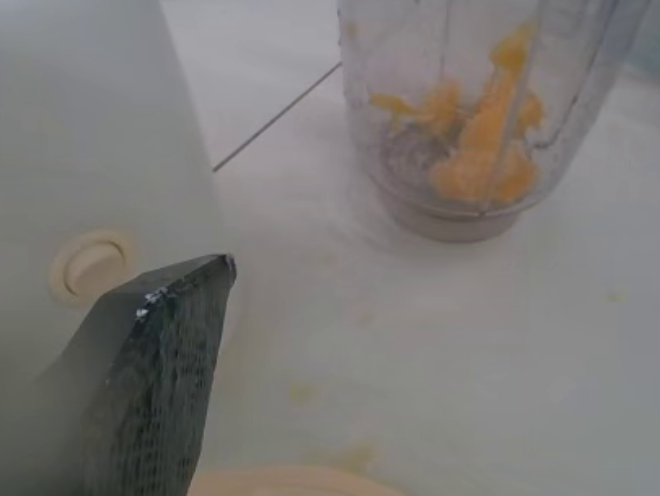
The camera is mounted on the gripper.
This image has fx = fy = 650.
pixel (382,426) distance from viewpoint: 22.3 cm.
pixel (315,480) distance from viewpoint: 19.5 cm.
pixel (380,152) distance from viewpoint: 26.2 cm.
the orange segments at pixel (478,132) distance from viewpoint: 23.3 cm.
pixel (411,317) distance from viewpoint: 26.0 cm.
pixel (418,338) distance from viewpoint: 25.2 cm.
